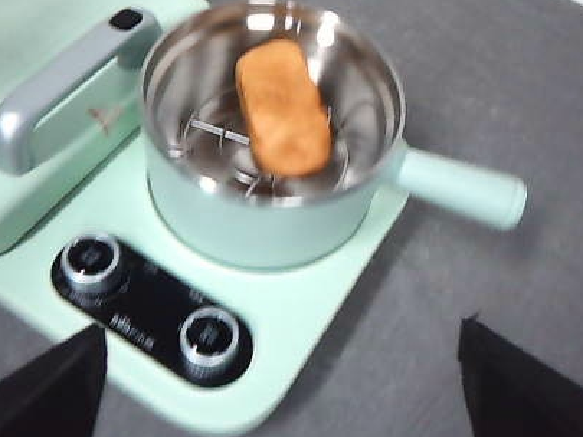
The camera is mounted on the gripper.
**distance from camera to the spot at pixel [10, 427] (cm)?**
8.8 cm

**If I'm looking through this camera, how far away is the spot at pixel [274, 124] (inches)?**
14.4 in

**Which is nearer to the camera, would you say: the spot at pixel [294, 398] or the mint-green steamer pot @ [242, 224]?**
the mint-green steamer pot @ [242, 224]

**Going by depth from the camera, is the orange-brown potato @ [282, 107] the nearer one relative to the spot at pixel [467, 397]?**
no

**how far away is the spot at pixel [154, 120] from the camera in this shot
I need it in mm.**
370 mm

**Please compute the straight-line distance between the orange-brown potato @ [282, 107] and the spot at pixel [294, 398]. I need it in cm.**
19.0 cm

